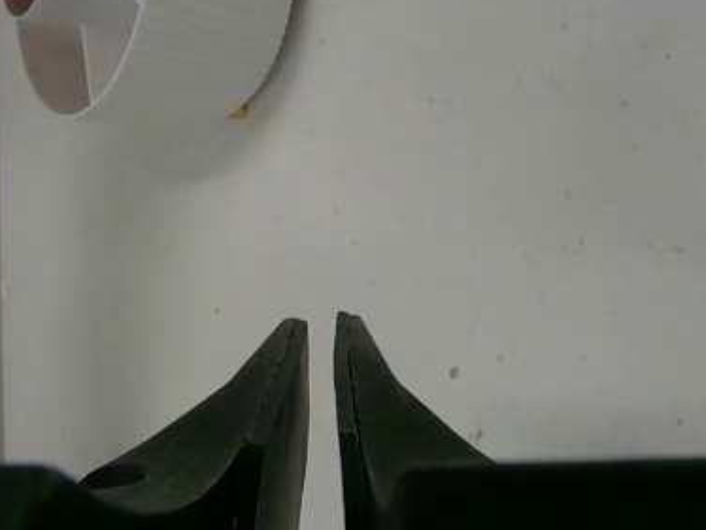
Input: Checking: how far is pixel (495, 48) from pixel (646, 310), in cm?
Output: 11.7
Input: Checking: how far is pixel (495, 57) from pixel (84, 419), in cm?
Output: 43.1
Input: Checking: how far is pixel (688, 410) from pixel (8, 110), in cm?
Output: 62.9
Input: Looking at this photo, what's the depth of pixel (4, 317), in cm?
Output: 68.6
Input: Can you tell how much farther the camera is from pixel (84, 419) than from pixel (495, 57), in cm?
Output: 27.8
